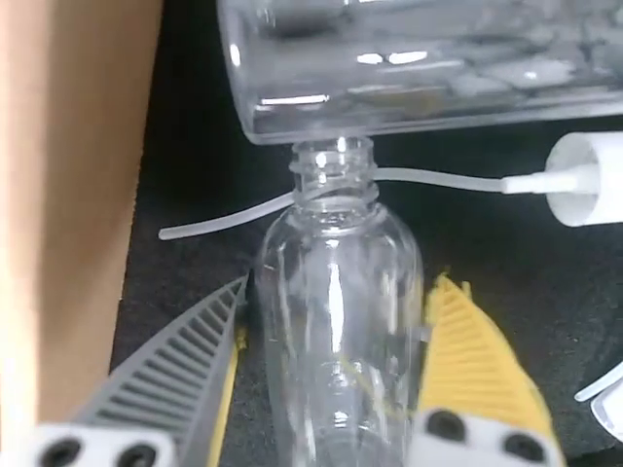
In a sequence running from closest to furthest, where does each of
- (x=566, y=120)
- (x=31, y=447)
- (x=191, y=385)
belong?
(x=31, y=447) < (x=191, y=385) < (x=566, y=120)

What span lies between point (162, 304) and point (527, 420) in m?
0.112

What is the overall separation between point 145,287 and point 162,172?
4.1cm

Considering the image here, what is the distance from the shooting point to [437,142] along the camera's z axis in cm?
12.6

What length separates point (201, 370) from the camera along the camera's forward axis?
0.317 ft

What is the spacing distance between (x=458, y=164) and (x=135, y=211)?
0.098 metres

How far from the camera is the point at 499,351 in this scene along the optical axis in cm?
9.5

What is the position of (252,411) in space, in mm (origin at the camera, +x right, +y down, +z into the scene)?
(-18, 68, 165)

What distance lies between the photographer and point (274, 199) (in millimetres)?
135

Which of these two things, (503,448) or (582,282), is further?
(582,282)

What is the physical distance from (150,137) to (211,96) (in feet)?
0.072

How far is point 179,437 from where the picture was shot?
0.264ft

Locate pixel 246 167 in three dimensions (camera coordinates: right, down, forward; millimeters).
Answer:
(-16, -18, 132)

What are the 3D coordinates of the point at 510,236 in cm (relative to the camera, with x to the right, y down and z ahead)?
(6.5, 0.3, 13.6)

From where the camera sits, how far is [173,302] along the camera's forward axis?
14.9cm

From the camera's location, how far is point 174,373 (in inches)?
3.70

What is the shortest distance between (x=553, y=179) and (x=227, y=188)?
0.291ft

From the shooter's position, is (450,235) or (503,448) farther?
(450,235)

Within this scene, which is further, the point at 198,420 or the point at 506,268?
the point at 506,268

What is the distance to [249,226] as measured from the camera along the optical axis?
0.454ft

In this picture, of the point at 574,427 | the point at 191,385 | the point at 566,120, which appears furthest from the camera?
the point at 574,427

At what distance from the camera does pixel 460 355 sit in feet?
0.318

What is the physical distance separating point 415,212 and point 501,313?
4.7 centimetres
